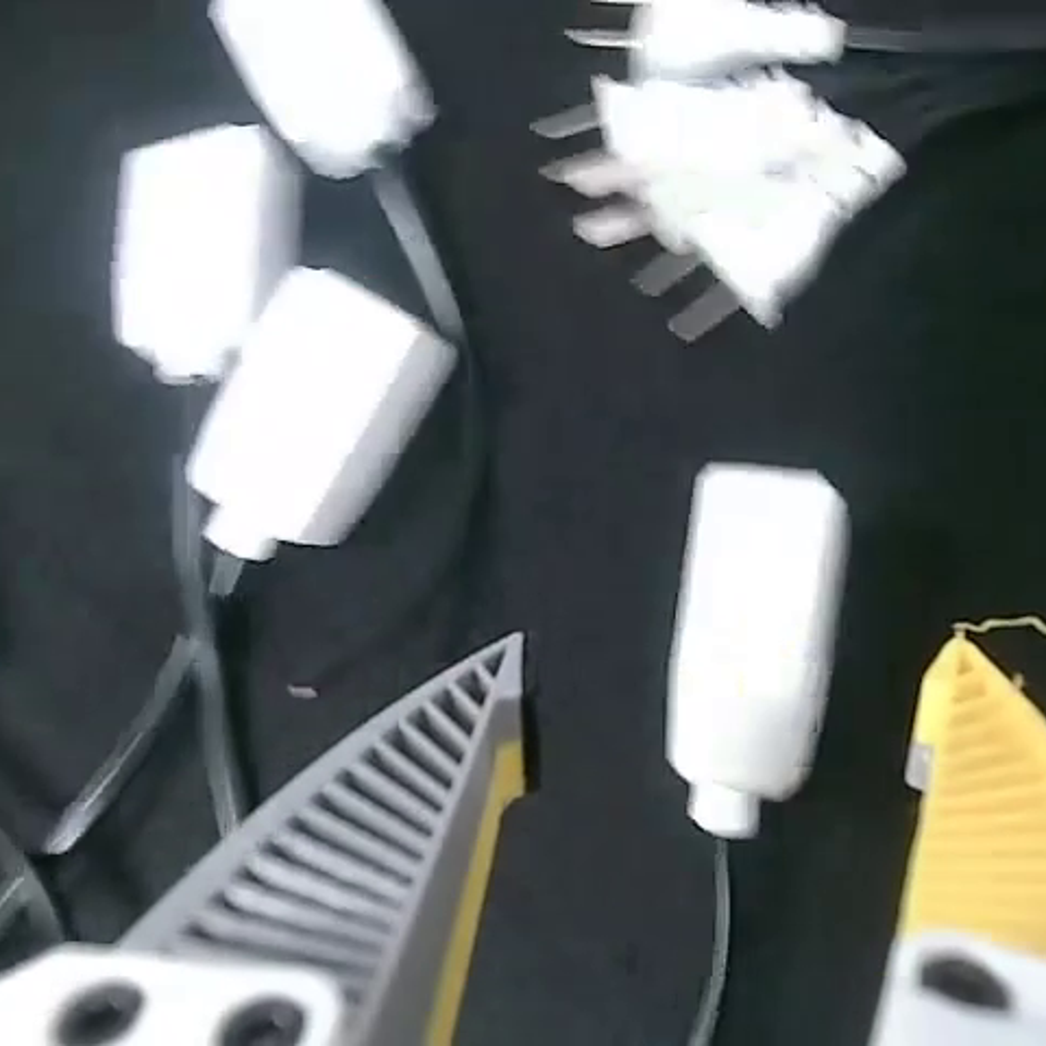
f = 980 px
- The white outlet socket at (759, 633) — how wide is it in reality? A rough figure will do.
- 3 centimetres
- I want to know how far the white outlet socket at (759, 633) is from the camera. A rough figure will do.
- 17 centimetres
